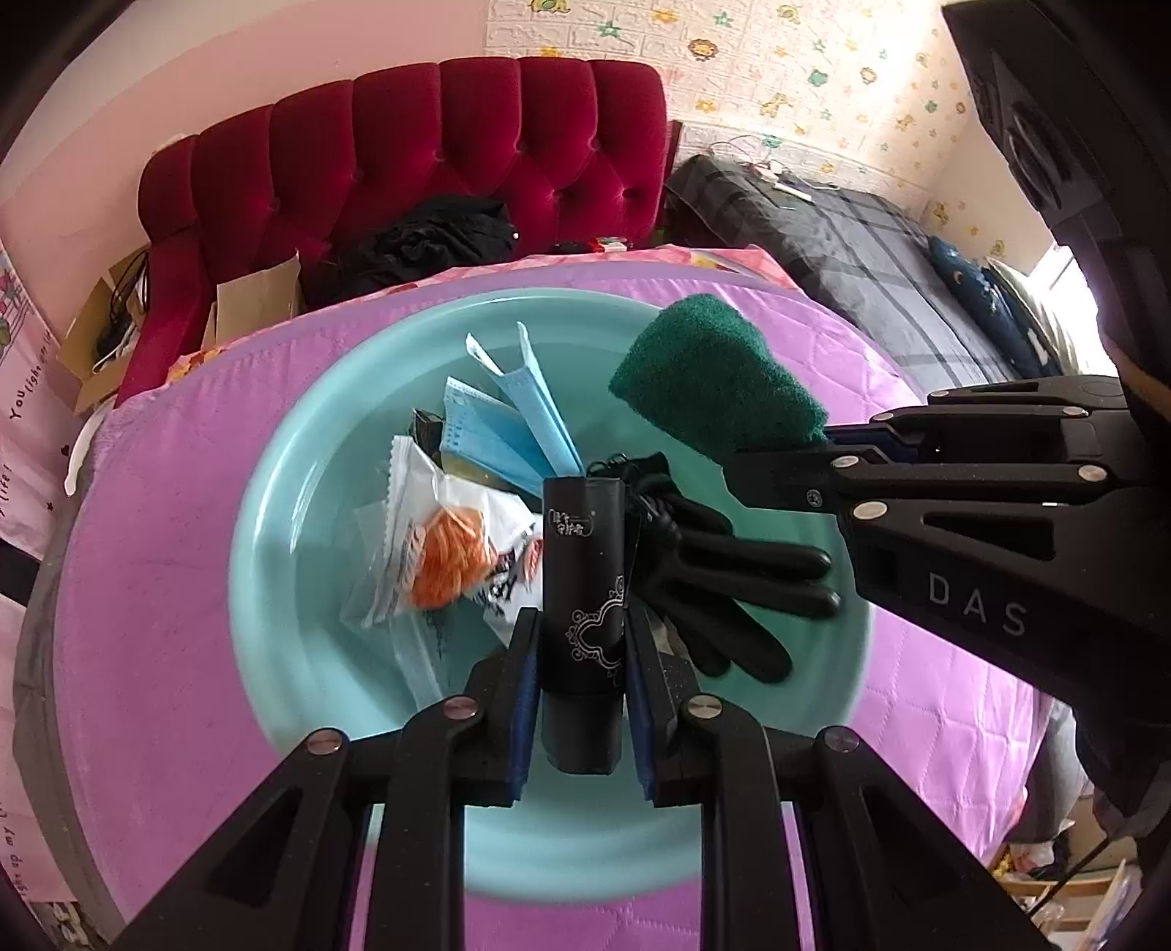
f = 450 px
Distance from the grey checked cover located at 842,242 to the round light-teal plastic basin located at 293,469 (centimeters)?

roughly 133.4 cm

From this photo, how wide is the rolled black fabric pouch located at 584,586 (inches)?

Looks like 0.8 in.

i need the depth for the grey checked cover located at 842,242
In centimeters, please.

Estimated at 91.7 cm.

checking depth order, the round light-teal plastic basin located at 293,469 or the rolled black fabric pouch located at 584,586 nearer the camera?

Looks like the rolled black fabric pouch.

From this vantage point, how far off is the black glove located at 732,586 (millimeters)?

Close to 186 mm.

